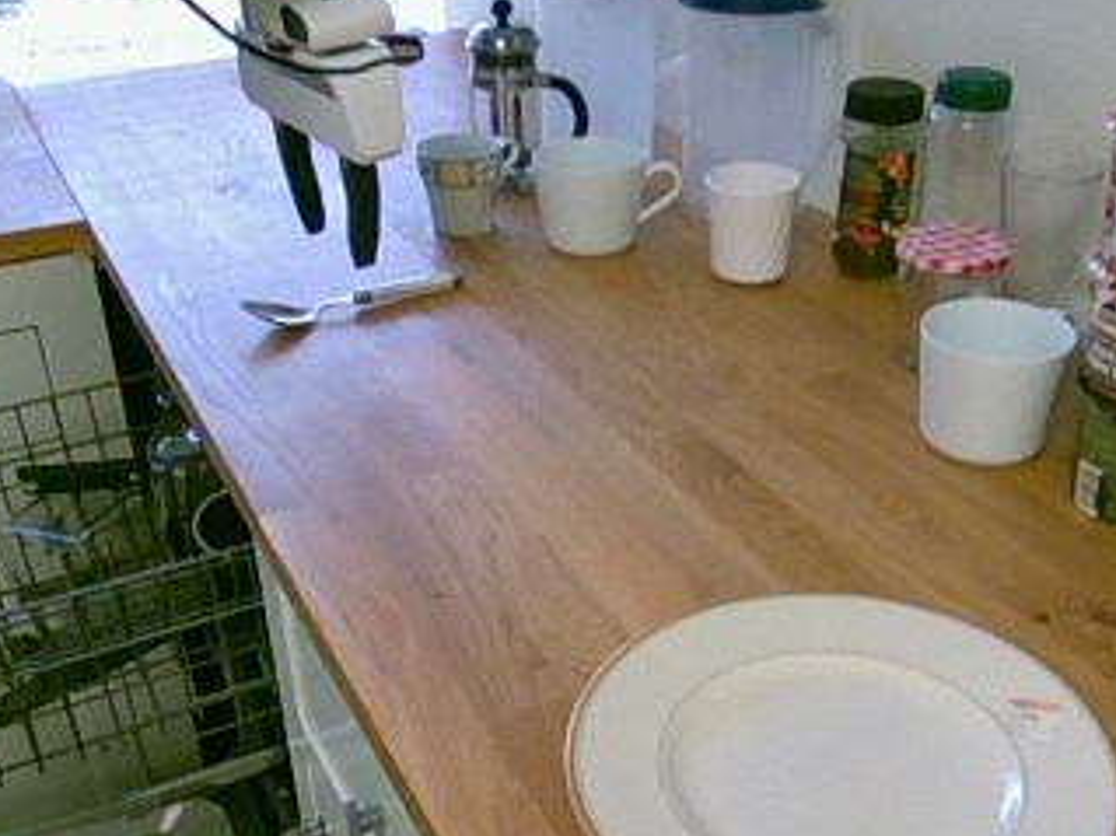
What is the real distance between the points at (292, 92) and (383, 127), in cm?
10.8
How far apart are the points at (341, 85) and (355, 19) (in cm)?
4.5
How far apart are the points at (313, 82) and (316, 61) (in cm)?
4.8
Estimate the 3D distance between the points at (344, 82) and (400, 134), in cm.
5.4
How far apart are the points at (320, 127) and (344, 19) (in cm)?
9.6
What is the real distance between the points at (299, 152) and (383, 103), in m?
0.155
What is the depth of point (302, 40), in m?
0.913
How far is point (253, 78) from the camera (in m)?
1.052
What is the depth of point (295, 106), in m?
1.005
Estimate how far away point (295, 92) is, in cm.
99.5
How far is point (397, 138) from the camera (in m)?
0.950
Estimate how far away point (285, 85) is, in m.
1.006
